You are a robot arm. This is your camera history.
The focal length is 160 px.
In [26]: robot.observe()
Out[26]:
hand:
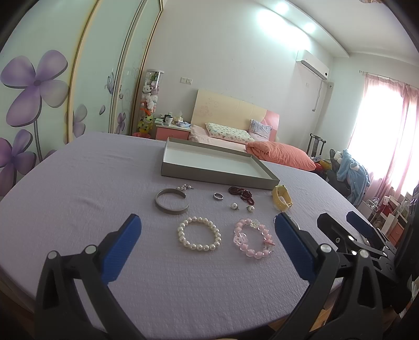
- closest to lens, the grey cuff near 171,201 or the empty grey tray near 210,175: The grey cuff.
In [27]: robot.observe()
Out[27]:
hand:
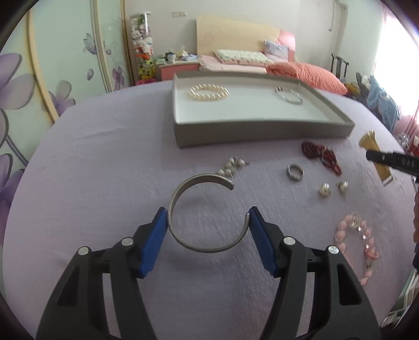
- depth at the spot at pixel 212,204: 0.14 meters.
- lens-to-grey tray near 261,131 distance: 0.19 meters.
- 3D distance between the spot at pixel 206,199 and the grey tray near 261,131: 0.11 meters.
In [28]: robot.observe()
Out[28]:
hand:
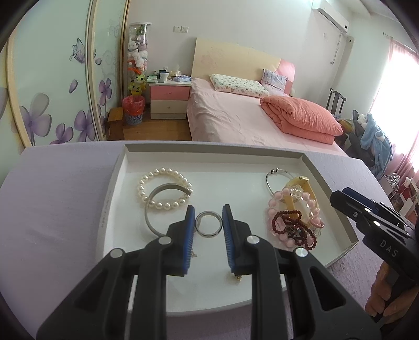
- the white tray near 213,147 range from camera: 0.25 meters.
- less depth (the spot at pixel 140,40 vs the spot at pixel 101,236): The spot at pixel 101,236.
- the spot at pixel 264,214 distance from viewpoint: 0.20 meters.
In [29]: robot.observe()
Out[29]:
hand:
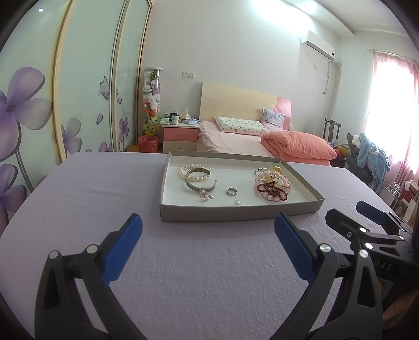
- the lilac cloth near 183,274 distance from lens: 0.16 meters.
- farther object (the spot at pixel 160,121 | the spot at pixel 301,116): The spot at pixel 301,116.
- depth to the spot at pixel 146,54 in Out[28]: 1.35 meters.
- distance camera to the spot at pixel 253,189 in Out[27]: 0.15 meters.
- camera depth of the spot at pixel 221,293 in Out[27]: 0.09 meters.
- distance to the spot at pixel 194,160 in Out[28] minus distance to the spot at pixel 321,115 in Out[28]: -0.83 meters.
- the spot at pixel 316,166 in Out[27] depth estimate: 0.18 meters.
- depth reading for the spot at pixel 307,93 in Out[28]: 2.20 meters.
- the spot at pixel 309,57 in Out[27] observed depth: 1.86 meters.
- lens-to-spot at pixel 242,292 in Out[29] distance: 0.15 meters.
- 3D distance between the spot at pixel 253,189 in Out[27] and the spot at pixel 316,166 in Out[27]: 0.10 meters.
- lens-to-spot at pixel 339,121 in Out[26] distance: 2.28 meters.
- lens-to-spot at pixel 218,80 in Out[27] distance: 0.31 meters.
